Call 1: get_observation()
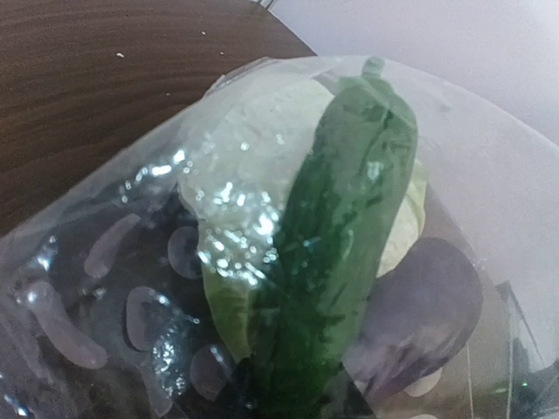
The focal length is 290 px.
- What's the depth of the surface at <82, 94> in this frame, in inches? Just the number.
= 5.4
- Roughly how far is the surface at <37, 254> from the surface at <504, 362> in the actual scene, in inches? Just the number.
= 19.9
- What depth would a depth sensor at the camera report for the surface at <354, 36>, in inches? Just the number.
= 16.5
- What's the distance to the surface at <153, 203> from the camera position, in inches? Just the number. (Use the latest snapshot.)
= 5.4
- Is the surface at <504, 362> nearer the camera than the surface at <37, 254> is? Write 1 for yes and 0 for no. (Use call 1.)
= 0
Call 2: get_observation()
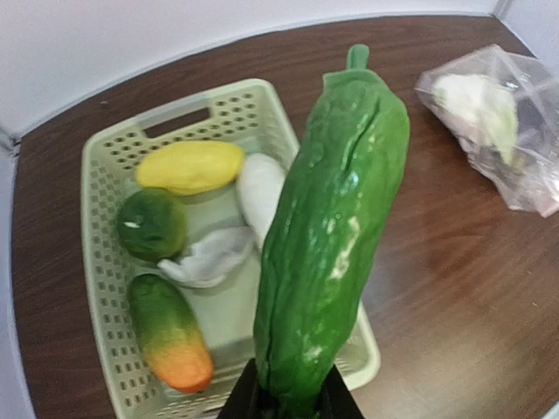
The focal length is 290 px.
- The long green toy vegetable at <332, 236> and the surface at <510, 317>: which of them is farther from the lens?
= surface at <510, 317>
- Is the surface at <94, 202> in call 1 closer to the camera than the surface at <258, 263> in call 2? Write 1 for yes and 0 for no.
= 1
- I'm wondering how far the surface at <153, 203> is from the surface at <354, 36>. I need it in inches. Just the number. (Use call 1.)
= 17.6
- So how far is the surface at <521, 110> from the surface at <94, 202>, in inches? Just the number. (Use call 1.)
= 19.8
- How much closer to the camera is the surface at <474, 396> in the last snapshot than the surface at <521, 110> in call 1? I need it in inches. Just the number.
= 3.1
